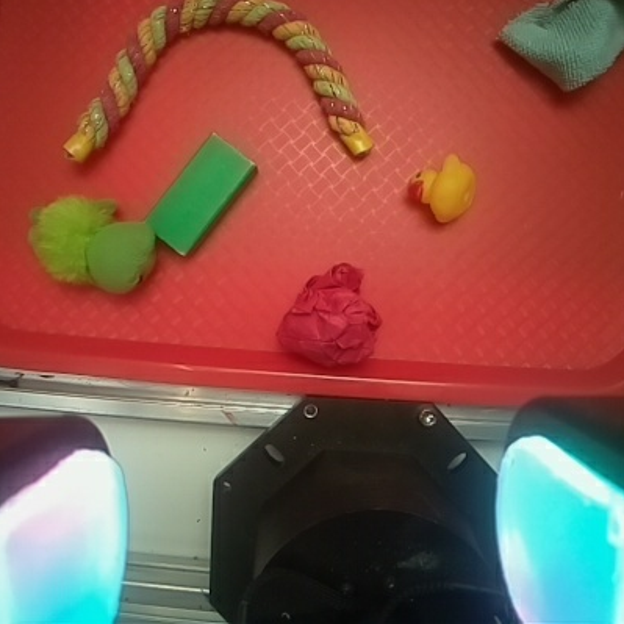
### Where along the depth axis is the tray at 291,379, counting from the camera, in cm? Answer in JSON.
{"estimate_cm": 26.8}

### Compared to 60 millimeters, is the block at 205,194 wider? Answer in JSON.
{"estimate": false}

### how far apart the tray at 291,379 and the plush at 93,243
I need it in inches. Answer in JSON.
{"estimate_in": 4.8}

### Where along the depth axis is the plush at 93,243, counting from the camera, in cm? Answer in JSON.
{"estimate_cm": 26.0}

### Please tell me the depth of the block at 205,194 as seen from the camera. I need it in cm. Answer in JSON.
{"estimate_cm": 27.2}

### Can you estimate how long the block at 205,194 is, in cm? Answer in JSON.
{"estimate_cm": 6.1}

